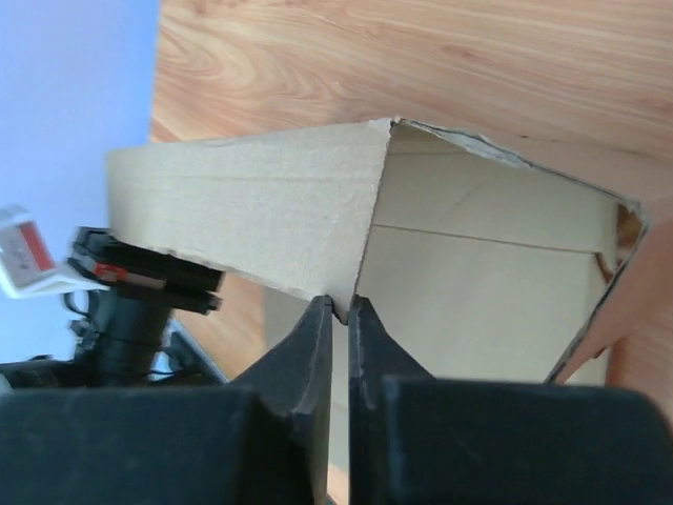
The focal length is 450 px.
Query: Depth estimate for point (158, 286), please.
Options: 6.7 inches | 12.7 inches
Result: 12.7 inches
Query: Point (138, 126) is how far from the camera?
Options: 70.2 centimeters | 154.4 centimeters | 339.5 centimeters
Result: 70.2 centimeters
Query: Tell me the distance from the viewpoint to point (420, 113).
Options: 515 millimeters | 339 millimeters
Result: 339 millimeters
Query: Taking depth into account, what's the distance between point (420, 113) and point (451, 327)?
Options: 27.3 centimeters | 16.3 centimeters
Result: 16.3 centimeters
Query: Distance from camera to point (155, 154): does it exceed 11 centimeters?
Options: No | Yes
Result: Yes
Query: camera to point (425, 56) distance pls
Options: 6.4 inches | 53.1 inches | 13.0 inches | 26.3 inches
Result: 13.0 inches
